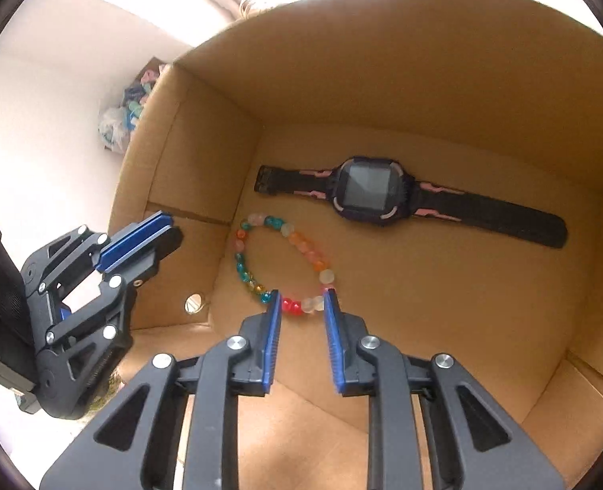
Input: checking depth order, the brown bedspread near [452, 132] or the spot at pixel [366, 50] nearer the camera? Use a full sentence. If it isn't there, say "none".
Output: none
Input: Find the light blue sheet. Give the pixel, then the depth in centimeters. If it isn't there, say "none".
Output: none
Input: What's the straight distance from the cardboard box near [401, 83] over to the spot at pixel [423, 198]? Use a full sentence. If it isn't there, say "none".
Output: distance from the cardboard box near [401, 83] to the spot at pixel [423, 198] is roughly 7.2 cm
